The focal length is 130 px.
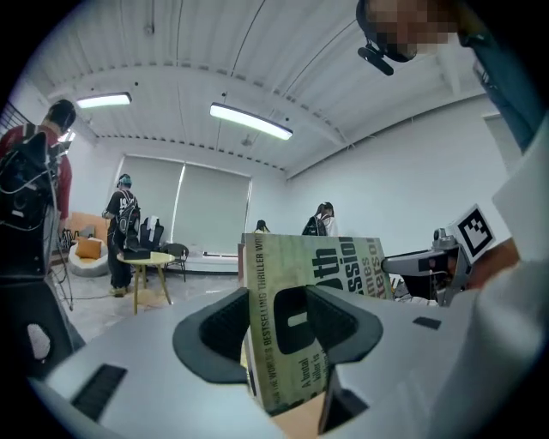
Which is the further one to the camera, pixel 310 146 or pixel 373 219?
pixel 310 146

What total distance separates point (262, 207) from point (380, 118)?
2.902 meters

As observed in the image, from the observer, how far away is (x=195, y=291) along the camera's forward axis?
174.7 centimetres

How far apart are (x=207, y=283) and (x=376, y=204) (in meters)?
3.040

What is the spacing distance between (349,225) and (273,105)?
1967 millimetres

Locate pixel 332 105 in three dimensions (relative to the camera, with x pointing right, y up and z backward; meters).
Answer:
(0.739, 1.532, -1.296)

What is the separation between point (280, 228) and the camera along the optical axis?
11.135ft

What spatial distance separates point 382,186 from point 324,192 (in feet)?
3.472

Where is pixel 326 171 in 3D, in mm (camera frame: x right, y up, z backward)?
(972, 965, -2343)

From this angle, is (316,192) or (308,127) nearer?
(308,127)

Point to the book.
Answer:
(313, 274)

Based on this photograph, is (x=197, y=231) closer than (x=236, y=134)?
No

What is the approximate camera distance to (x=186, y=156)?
7.640 feet

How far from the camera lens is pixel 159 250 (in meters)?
1.994

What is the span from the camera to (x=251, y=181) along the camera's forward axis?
10.069ft

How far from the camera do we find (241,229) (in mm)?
3056

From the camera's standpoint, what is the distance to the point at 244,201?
309.2 cm

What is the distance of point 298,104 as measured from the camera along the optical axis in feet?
4.475
